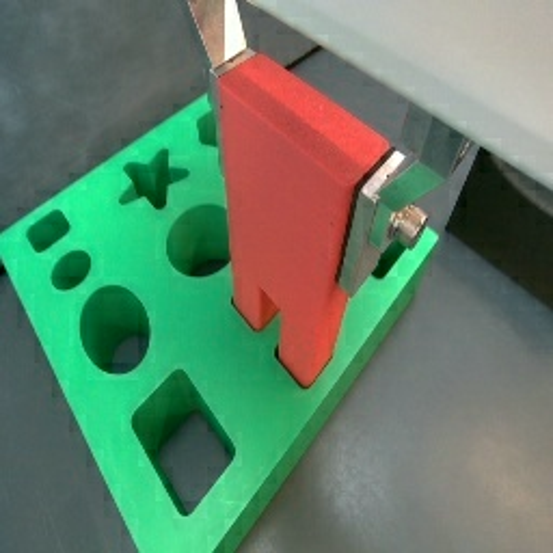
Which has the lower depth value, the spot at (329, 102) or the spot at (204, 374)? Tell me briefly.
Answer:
The spot at (329, 102).
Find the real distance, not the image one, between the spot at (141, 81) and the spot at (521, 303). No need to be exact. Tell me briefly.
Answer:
15 inches
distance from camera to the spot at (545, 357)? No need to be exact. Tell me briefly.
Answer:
It's 10 inches away.
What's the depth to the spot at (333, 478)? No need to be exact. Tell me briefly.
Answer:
Roughly 8 inches from the viewpoint.
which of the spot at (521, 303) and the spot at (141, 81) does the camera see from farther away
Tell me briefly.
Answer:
I think the spot at (141, 81).
